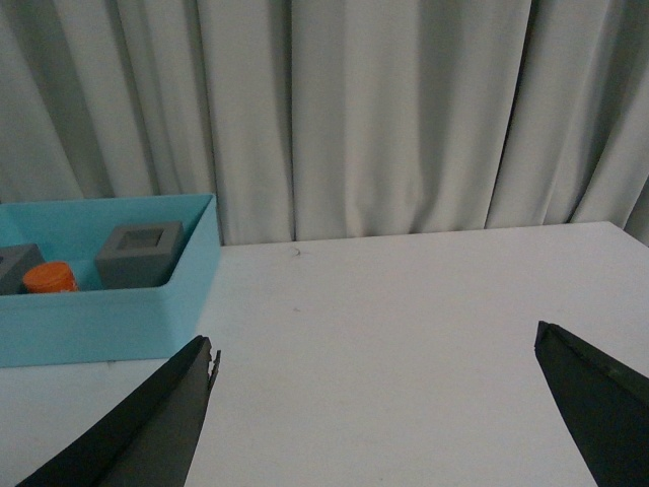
Estimate the camera's range to the surface at (449, 400). Give it in millimetres. 399 millimeters.
Camera distance of the surface at (238, 179) (millimetres)? 599 millimeters.
ok so the surface at (443, 312) and the surface at (464, 202), which one is further away from the camera in this shot The surface at (464, 202).
Give the depth of the surface at (4, 199) relative to the camera. Give it in millimetres. 586 millimeters.
Tell me the distance from the viewpoint to the surface at (420, 361). Give it in millimetres. 443 millimeters.
Estimate depth: the surface at (222, 72). Give it in millimetres. 513 millimeters.
Give the 3D distance separating the surface at (222, 72) and the surface at (238, 179). Give it in millimetres. 149 millimeters.
